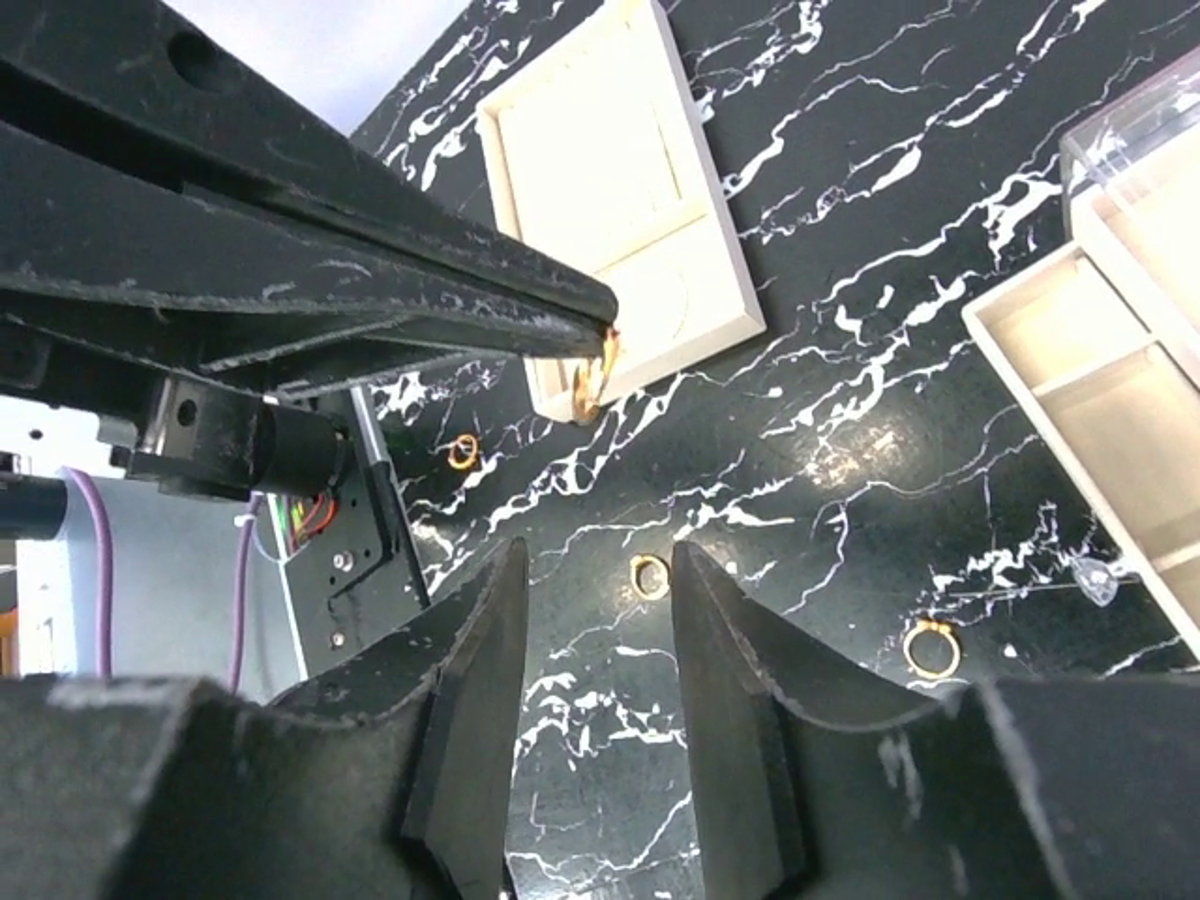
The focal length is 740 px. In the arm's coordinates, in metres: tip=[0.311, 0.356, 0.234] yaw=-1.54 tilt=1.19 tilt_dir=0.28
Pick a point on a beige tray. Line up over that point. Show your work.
Beige tray: pixel (602, 173)
Going straight down, the gripper lands at: (864, 602)
Error right in the image ≈ -0.122 m
Error up in the image ≈ 0.256 m
Image right, in the arm's axes = (cos(yaw), sin(yaw)) = (cos(-1.54), sin(-1.54)) = (0.031, -1.000)
Image up, in the arm's axes = (-sin(yaw), cos(yaw)) = (1.000, 0.031)
Move = error right × image right + error up × image up = -0.122 × (0.031, -1.000) + 0.256 × (1.000, 0.031) = (0.252, 0.130) m
Goal = tip + move = (0.311, 0.356) + (0.252, 0.130) = (0.563, 0.486) m
Length of the move = √(0.252² + 0.130²) = 0.284 m
Lined up already (within 0.02 m)? 0.284 ≥ 0.02, so no
